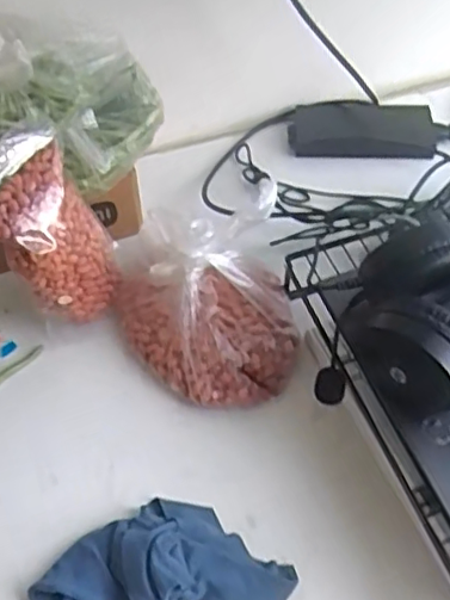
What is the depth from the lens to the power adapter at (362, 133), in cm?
92.9
